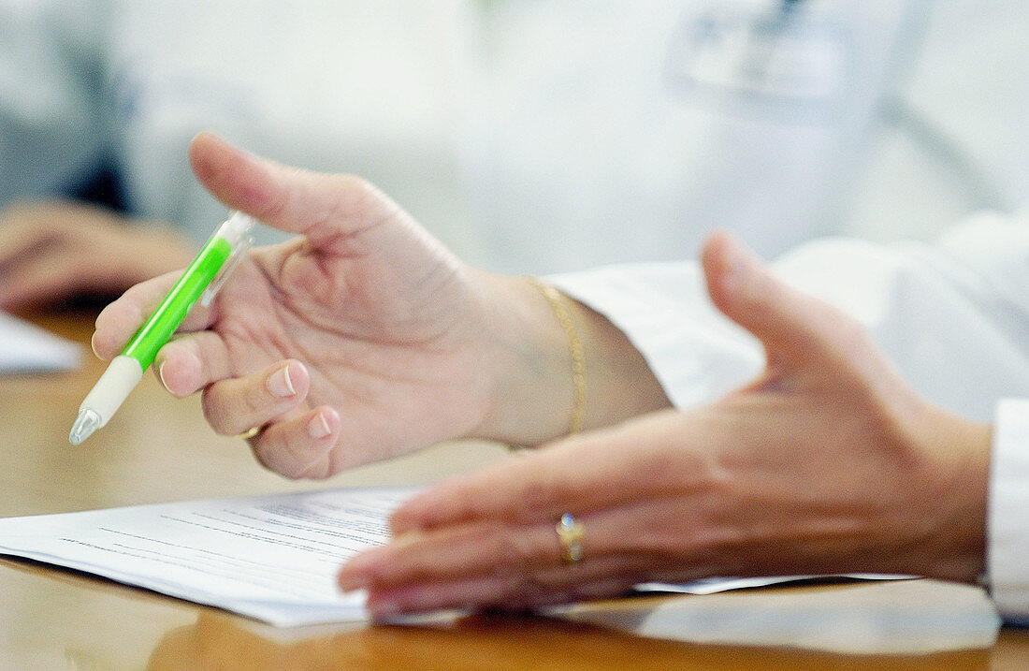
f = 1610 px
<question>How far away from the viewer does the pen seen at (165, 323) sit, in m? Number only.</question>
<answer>0.581</answer>
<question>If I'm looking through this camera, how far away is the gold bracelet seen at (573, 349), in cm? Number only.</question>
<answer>73.8</answer>
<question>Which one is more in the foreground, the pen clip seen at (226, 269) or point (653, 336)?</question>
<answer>pen clip seen at (226, 269)</answer>
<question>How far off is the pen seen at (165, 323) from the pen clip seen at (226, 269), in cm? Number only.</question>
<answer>5.0</answer>
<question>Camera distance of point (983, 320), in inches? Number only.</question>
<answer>29.6</answer>
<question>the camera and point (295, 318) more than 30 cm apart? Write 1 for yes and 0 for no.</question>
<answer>1</answer>
